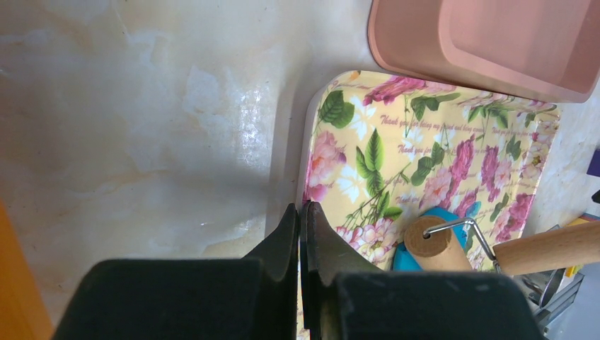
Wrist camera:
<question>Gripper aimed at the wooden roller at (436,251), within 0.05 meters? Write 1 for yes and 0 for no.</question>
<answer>0</answer>
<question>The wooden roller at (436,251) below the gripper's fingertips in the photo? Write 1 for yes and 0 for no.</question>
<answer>1.</answer>
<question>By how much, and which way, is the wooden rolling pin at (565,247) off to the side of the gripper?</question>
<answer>Right 0.162 meters.</answer>
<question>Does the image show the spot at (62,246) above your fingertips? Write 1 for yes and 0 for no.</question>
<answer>0.</answer>
